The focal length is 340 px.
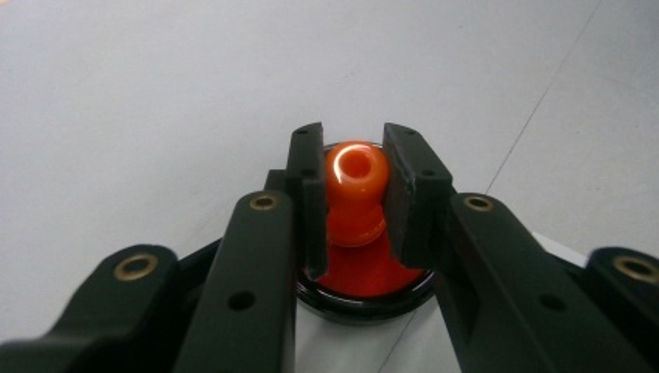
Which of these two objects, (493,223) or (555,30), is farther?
(555,30)

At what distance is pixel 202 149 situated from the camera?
14.8cm

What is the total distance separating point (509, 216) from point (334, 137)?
9.4 cm

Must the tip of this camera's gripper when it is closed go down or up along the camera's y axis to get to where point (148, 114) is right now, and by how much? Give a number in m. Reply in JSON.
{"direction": "up", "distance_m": 0.030}

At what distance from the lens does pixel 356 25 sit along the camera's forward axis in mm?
199

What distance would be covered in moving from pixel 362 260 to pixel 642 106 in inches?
6.69

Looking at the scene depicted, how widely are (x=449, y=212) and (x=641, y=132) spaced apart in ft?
0.484

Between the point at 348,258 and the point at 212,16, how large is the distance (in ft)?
0.582

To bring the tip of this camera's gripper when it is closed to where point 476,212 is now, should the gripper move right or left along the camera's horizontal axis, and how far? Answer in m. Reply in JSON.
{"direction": "right", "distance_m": 0.027}

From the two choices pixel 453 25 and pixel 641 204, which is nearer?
pixel 641 204

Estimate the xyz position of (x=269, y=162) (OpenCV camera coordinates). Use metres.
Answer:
(-0.026, -0.010, 0.144)

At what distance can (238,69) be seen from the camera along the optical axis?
177mm

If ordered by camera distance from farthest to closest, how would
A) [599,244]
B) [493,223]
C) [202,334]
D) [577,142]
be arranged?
1. [577,142]
2. [599,244]
3. [493,223]
4. [202,334]

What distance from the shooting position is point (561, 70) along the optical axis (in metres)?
0.180

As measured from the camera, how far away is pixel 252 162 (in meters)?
0.144

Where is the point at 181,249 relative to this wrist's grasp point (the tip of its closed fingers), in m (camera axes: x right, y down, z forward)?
(-0.059, 0.027, 0.015)

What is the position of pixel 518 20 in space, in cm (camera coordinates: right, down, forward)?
(11.5, -10.2, 20.5)

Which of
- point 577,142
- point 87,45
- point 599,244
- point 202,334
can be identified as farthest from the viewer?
point 87,45

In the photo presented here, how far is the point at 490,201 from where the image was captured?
0.076m

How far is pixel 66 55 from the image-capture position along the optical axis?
0.596ft

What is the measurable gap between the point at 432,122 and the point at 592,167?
2.78 inches

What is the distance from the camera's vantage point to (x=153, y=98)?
0.165 m

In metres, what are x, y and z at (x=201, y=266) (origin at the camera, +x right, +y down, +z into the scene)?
(-0.028, 0.017, 0.073)

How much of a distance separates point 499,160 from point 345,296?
0.307ft

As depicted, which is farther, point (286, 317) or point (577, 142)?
point (577, 142)

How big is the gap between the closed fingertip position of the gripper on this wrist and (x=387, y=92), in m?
0.078

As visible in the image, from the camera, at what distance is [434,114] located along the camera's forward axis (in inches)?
6.34
